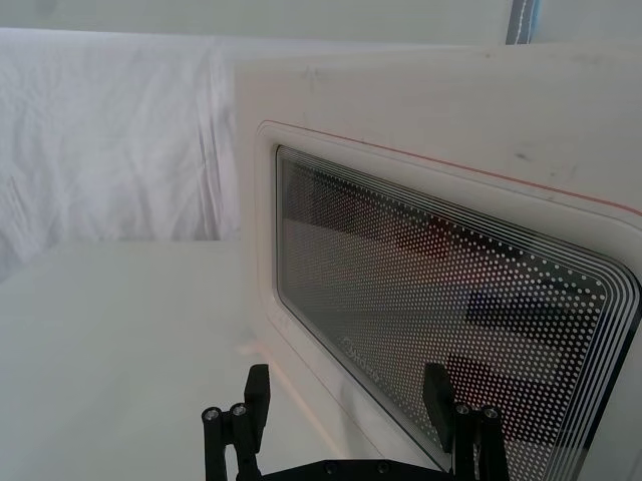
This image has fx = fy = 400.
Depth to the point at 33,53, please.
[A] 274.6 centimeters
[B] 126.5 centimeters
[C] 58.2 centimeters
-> C
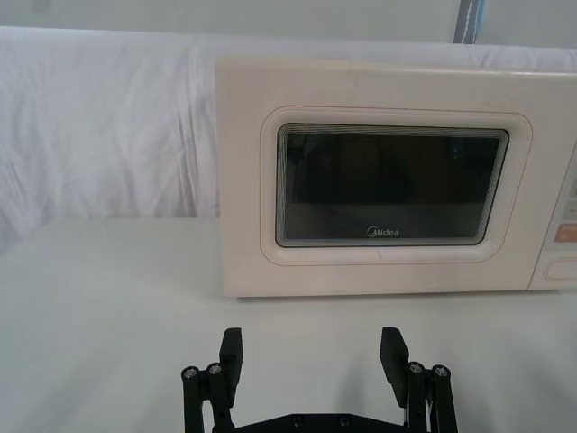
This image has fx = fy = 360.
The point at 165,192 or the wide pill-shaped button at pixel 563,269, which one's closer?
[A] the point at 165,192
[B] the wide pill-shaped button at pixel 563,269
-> B
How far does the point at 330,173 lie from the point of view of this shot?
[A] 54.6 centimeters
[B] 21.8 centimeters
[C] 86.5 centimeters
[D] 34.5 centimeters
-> D
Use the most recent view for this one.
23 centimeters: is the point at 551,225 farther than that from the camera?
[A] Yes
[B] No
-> A
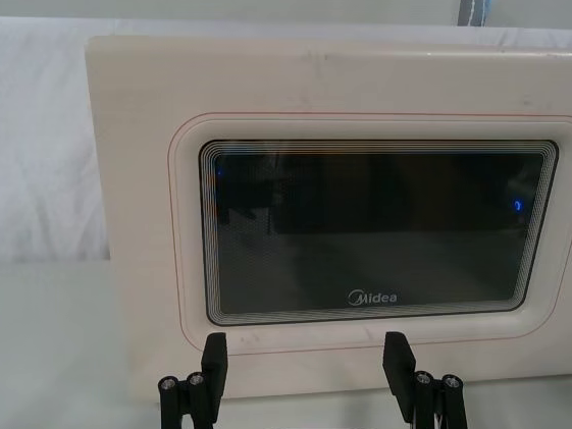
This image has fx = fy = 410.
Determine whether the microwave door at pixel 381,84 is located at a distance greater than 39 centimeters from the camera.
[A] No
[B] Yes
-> A
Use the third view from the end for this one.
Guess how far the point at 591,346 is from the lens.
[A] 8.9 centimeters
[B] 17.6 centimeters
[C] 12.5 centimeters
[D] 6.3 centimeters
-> C
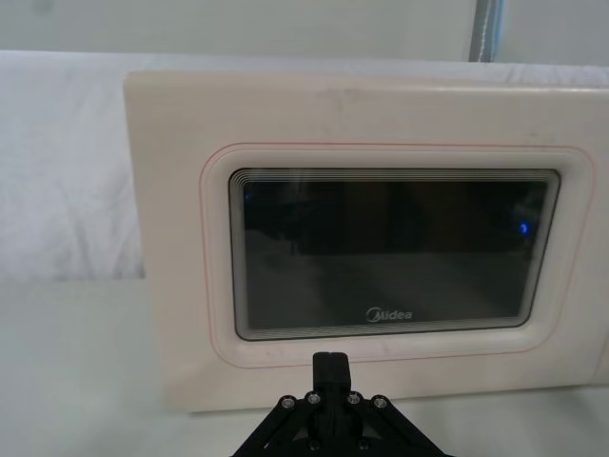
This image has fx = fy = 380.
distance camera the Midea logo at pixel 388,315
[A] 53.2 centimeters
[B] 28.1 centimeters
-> B
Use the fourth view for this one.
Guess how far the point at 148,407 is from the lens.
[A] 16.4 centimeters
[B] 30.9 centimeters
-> B
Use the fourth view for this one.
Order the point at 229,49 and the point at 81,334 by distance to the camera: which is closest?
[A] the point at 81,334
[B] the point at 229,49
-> A
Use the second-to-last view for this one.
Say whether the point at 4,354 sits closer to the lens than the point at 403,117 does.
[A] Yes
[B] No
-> B
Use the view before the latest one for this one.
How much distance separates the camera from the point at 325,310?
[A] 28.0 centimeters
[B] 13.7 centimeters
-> A
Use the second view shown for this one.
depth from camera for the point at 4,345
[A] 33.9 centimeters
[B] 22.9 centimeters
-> A
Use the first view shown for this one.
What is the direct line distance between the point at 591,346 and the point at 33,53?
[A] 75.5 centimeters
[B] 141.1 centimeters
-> A
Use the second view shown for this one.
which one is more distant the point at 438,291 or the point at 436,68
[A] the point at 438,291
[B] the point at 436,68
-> A
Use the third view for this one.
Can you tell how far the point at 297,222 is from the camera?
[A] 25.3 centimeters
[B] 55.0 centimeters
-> A
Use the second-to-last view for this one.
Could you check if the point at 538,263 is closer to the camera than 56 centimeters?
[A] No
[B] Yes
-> B
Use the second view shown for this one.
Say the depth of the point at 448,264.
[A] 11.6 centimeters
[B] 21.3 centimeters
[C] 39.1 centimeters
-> C
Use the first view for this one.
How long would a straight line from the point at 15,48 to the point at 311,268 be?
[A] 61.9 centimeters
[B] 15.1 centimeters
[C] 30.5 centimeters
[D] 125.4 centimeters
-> A
